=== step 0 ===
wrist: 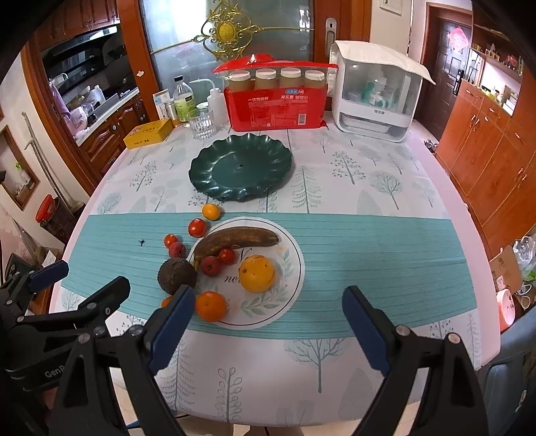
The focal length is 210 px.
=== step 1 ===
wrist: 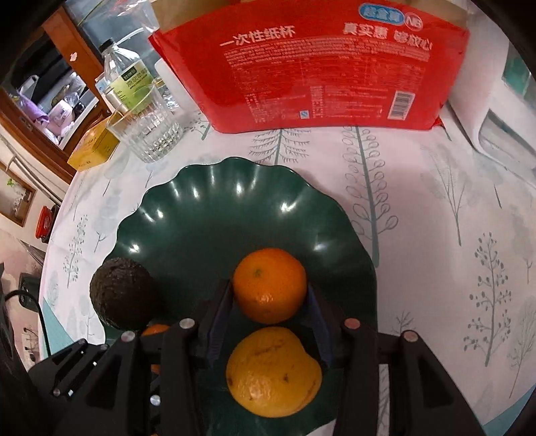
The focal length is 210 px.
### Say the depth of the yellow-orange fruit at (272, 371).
roughly 8.0 cm

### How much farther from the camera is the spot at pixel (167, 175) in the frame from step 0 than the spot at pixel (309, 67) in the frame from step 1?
36.2 cm

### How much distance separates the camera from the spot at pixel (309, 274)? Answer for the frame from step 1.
roughly 13.5 cm

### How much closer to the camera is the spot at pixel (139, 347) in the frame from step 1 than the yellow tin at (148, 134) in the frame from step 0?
50.7 cm

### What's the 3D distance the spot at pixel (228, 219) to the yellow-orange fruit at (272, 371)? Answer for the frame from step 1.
roughly 11.9 cm

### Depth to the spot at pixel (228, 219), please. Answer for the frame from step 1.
roughly 16.5 cm

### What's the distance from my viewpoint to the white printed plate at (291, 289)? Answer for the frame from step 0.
roughly 31.0 cm

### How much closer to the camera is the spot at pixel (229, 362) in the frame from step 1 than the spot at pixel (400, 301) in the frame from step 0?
18.6 cm

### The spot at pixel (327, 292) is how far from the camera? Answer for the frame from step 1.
roughly 12.4 cm

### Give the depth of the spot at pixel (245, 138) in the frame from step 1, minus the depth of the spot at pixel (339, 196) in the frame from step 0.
-19.9 cm

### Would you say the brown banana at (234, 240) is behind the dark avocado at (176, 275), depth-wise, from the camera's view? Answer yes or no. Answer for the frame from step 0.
yes

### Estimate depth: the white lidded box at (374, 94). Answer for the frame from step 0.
roughly 43.3 cm

